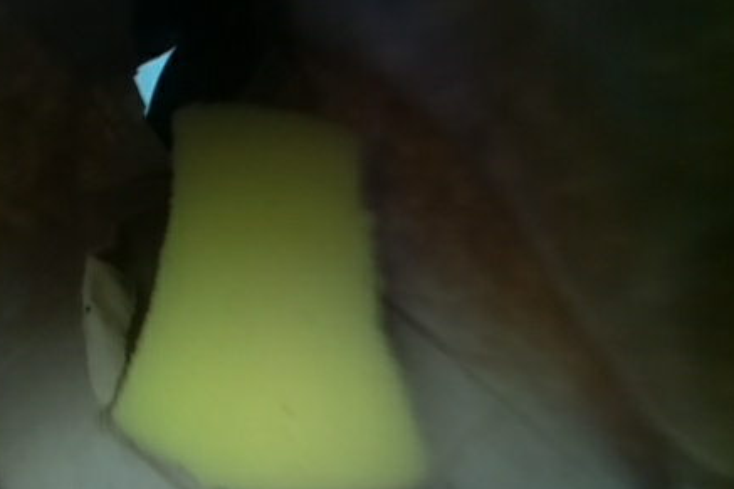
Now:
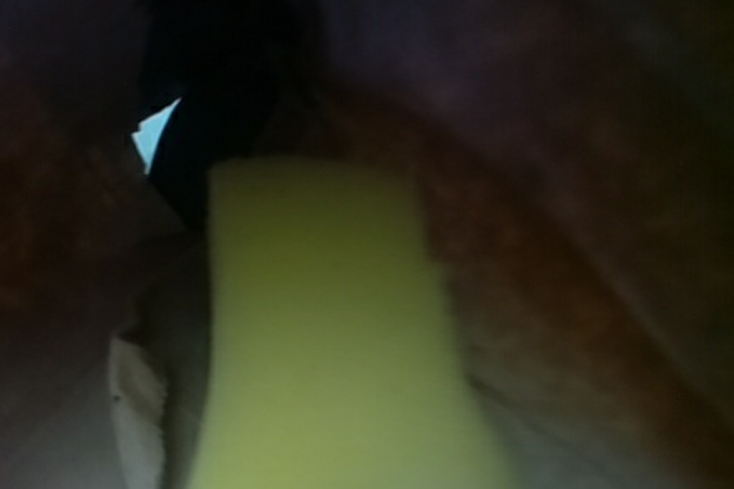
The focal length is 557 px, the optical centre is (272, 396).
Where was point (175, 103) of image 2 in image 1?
[171, 50]
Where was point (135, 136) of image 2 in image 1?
[135, 79]
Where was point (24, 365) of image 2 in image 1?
[25, 278]
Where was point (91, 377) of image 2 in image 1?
[82, 293]
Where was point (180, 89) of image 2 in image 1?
[176, 38]
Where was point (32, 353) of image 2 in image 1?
[33, 268]
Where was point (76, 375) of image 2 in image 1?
[69, 291]
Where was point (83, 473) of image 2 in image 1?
[67, 375]
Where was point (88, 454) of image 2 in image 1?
[72, 360]
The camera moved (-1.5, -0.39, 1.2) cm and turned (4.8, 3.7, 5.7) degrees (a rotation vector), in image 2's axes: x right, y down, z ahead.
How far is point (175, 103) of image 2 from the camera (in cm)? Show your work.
Same point in image 1: (171, 50)
Lens distortion: too large to triangulate
Depth by eye: about 8.5 cm
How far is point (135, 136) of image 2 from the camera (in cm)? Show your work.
Same point in image 1: (135, 79)
Lens distortion: too large to triangulate
Depth by eye: about 9.0 cm
